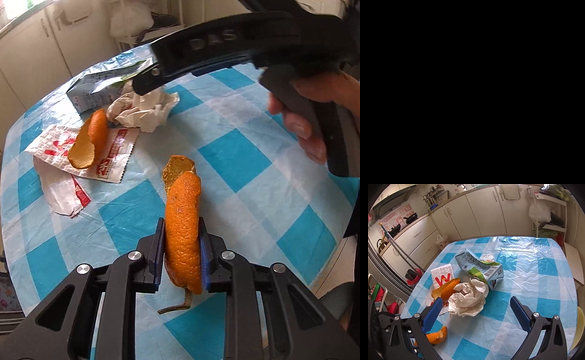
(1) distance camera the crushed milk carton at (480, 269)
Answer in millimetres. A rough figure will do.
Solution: 165 millimetres
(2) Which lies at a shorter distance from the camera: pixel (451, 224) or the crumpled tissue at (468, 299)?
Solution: the crumpled tissue at (468, 299)
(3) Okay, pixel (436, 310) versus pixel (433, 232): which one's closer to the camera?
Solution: pixel (436, 310)
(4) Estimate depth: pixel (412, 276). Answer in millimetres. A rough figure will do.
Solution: 693 millimetres
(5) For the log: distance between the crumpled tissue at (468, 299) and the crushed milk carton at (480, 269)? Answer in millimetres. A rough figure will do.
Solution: 65 millimetres
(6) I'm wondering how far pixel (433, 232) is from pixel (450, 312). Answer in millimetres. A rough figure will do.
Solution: 1471 millimetres
